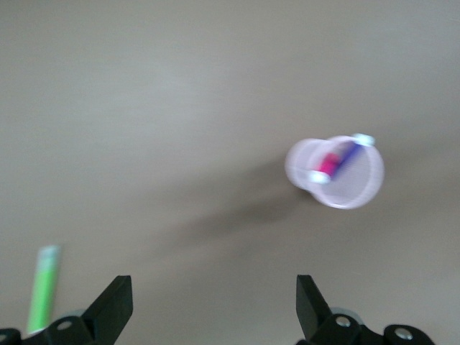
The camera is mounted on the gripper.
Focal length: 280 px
Operator: Is the green pen at (43, 287) positioned less than 90 centimeters from the arm's fingertips?
Robot: yes
Operator: From the wrist cam's point of view, where is the holder at (359, 194) relative to the gripper's aim, horizontally and vertically? A rough figure will do.
Robot: right by 17 centimeters / up by 2 centimeters
Operator: In gripper-forward terms, how far away is the holder at (359, 194) from the tips? A rough figure will do.
Robot: 19 centimeters
